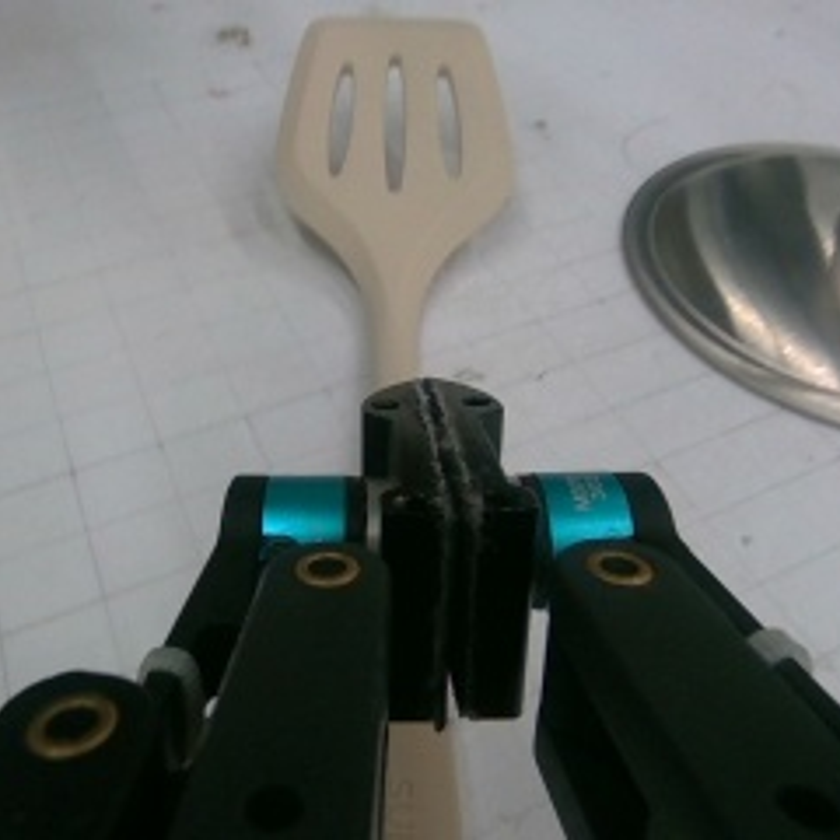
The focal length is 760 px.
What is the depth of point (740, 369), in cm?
21.8
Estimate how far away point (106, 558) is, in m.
0.18
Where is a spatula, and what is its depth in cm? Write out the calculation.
Pixel: (393, 138)
Endpoints: (288, 203), (502, 203)
Span in the image = 502 - 288 = 214 px
Actual span ~ 6.9 cm
Depth = focal length * actual span / span in the image = 760 * 6.9 / 214 = 24.5 cm
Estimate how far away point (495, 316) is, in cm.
23.6
